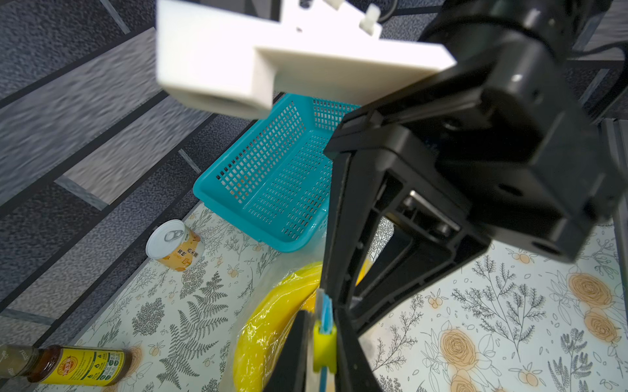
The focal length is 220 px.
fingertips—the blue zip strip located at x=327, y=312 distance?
Around 0.015 m
